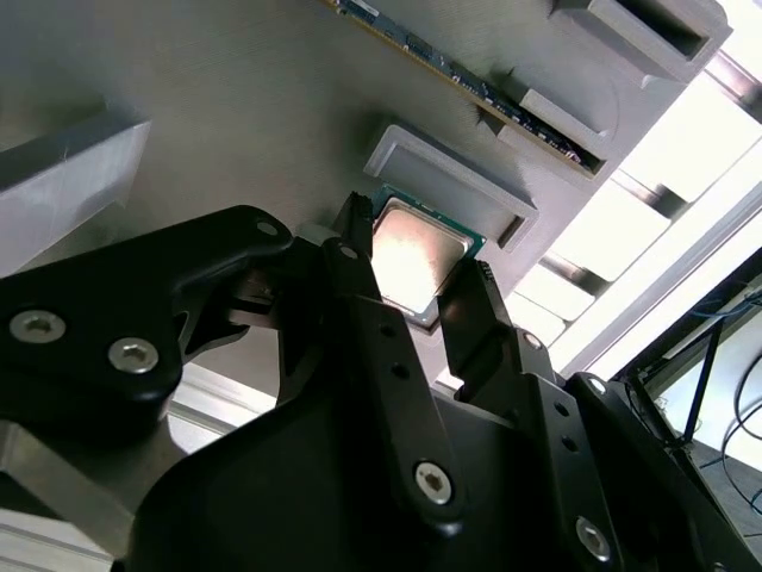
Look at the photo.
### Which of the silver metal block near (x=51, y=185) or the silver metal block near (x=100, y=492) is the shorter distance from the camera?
silver metal block near (x=100, y=492)

